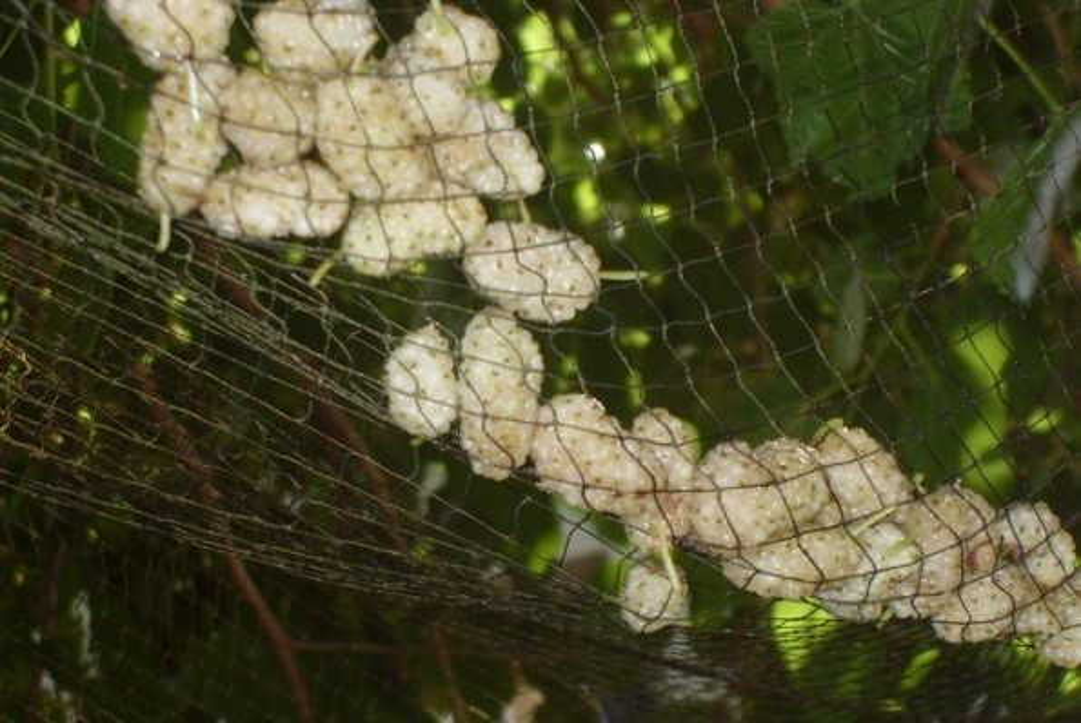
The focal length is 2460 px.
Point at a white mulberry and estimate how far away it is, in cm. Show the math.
Pixel: (498, 393)
Edges: (498, 311), (498, 478)
Apparent size = 478 - 311 = 167 px
True size ≈ 2.5 cm
Depth = focal length * true size / apparent size = 2460 * 2.5 / 167 = 36.8 cm
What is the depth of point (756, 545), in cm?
39.1
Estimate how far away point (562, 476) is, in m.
0.379
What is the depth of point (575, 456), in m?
0.374
